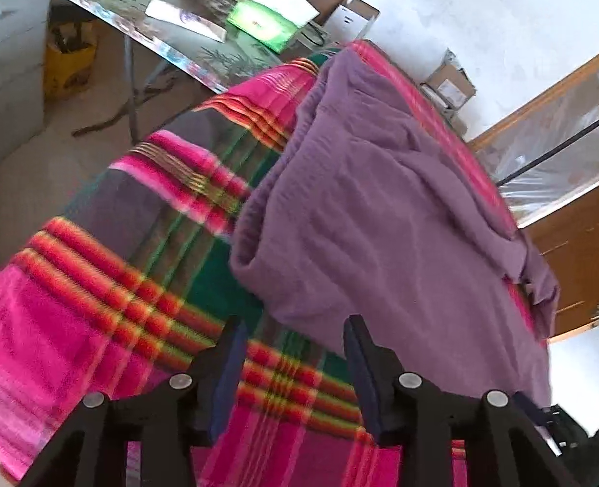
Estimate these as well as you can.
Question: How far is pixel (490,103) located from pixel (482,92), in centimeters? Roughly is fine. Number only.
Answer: 7

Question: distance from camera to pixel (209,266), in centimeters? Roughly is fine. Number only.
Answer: 13

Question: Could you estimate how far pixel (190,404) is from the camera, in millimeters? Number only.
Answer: 70

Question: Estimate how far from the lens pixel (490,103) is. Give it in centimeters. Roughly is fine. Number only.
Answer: 116

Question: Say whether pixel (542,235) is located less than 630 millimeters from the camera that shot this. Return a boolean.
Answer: False

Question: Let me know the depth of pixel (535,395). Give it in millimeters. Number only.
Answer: 324

